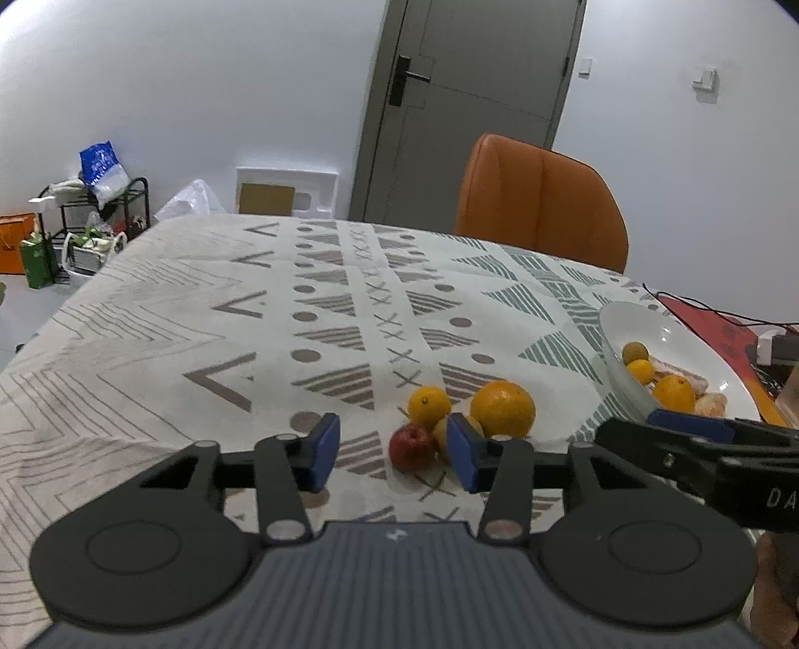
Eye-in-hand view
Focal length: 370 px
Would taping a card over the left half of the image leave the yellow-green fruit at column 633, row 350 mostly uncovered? yes
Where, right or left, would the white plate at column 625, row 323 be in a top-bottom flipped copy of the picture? right
